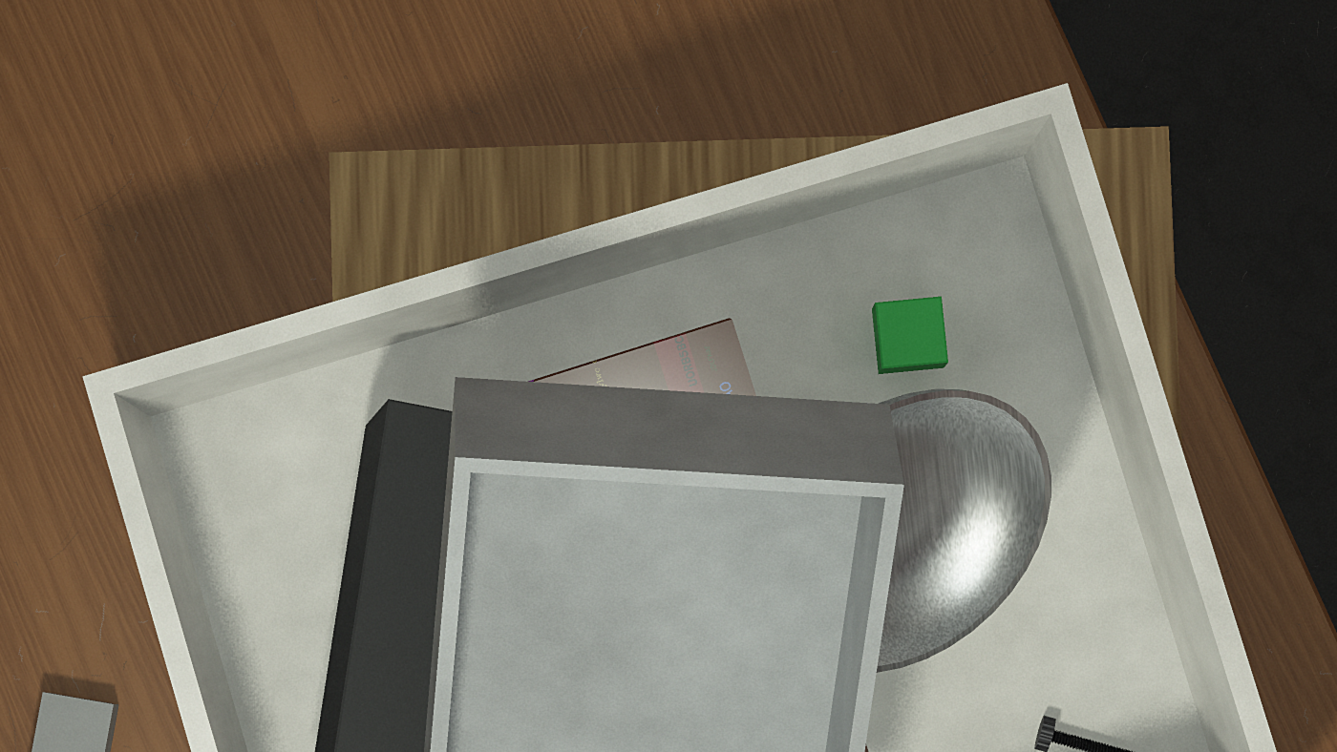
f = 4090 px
Input: gripper aperture needed for the cube at (909, 335)?
Output: Best guess: 0.03 m.
